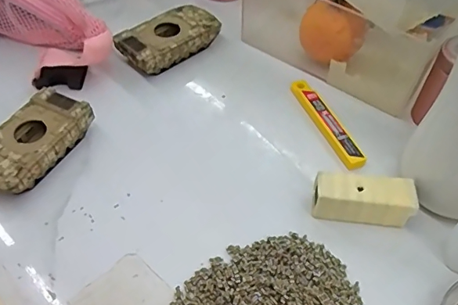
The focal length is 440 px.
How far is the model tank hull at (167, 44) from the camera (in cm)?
41.9
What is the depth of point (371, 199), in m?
0.298
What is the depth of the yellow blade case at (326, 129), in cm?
36.7
